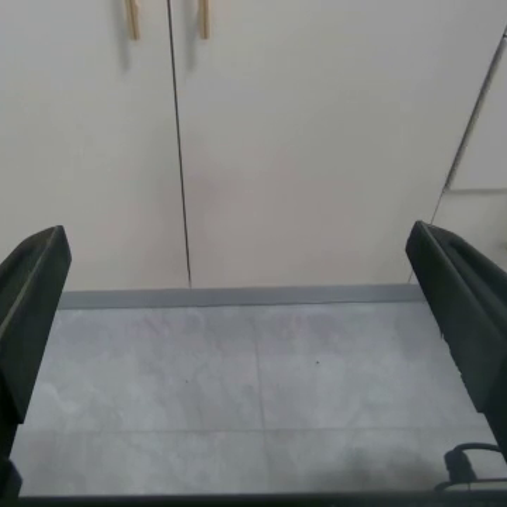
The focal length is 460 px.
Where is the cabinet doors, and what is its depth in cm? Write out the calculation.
Position in the image: (321, 127)
Edge pixels: (180, 143), (458, 143)
Size in the image = 458 - 180 = 278 px
Physical size ≈ 41.7 cm
Depth = focal length · physical size / size in the image = 460 · 41.7 / 278 = 69.0 cm
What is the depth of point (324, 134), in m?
0.67
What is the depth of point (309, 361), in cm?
91.1
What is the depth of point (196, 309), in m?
1.02
